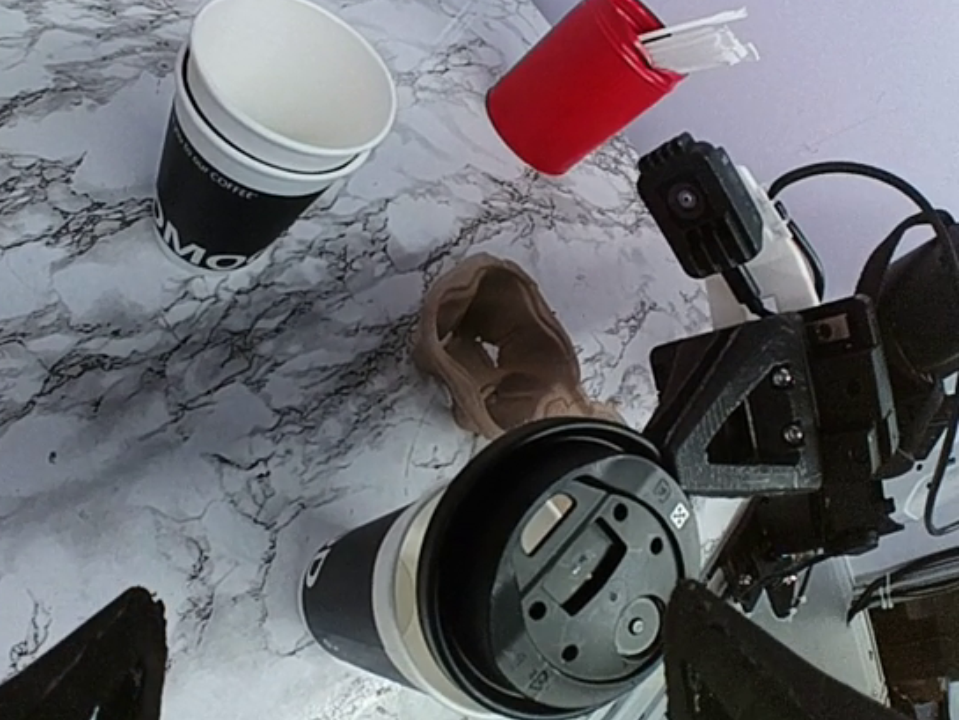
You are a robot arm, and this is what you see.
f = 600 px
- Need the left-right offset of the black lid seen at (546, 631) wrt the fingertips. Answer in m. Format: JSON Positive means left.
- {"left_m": -0.034}
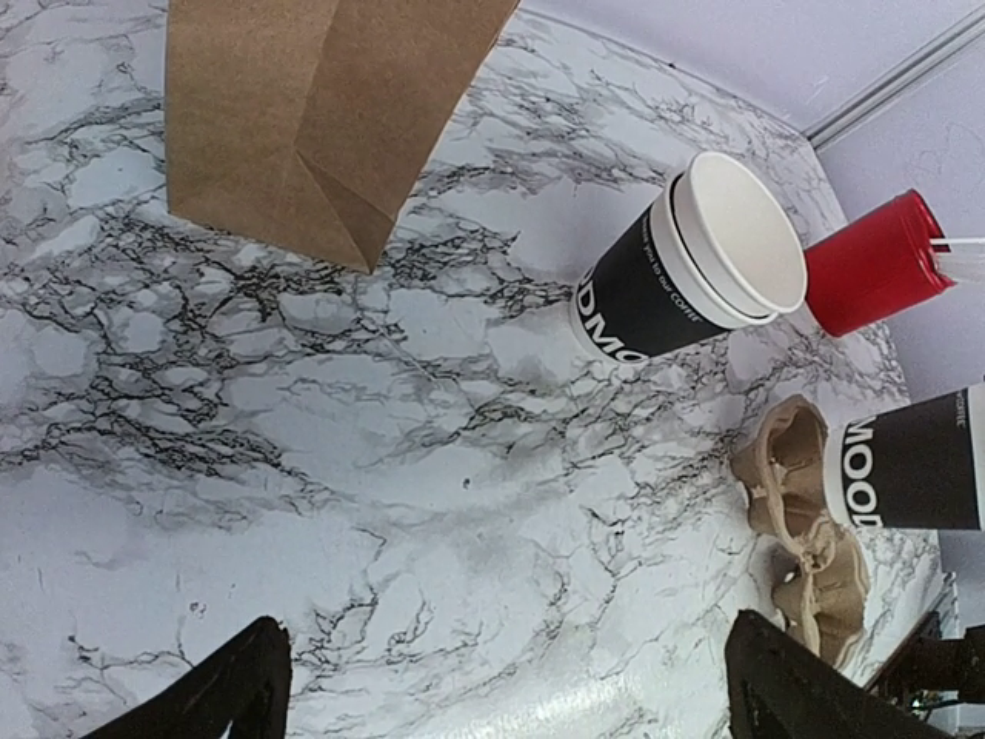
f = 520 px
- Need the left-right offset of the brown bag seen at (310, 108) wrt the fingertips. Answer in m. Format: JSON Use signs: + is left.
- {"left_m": 0.076}
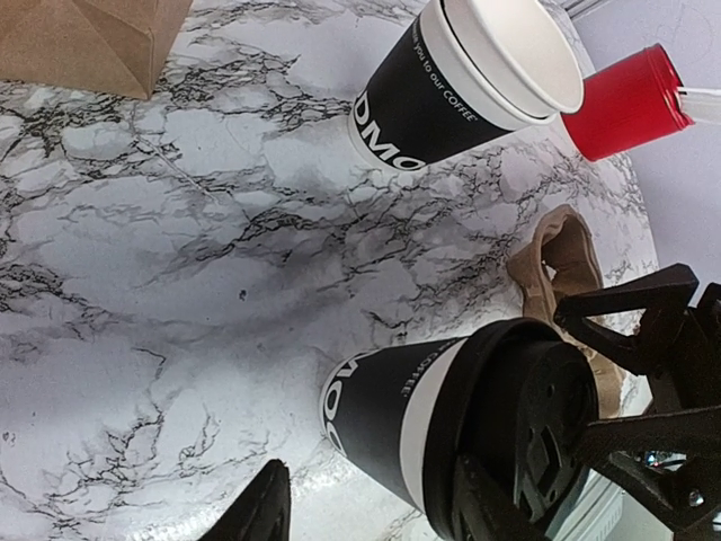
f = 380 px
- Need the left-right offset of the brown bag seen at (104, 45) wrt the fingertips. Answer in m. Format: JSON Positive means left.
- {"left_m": 0.122}
